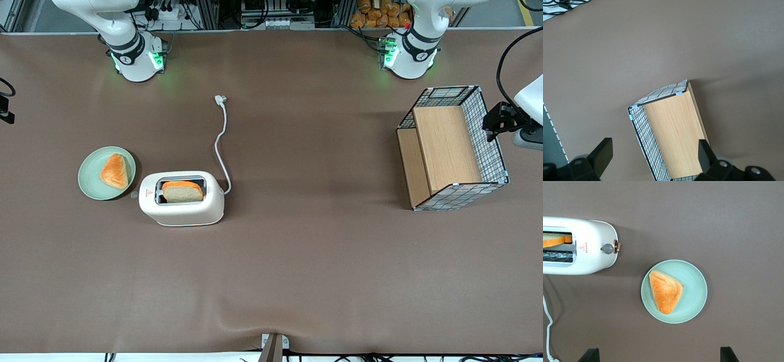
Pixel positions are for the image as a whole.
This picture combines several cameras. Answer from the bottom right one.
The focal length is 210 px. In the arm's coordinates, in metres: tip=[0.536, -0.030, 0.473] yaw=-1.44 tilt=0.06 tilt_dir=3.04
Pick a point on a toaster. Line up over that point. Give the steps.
Toaster: at (589, 251)
Where the gripper would land: (674, 264)
Offset right in the picture ≈ -0.184 m
Offset up in the picture ≈ 0.053 m
Picture right, in the arm's axes = (cos(yaw), sin(yaw)) = (cos(-1.44), sin(-1.44)) = (0.130, -0.991)
Picture up, in the arm's axes = (-sin(yaw), cos(yaw)) = (0.991, 0.130)
Move = offset right × picture right + offset up × picture up = -0.184 × (0.130, -0.991) + 0.053 × (0.991, 0.130) = (0.029, 0.189) m
Target = tip + move = (0.536, -0.030) + (0.029, 0.189) = (0.565, 0.159) m
Length of the move = √(0.029² + 0.189²) = 0.191 m
Already lined up (within 0.02 m)? 0.191 ≥ 0.02, so no
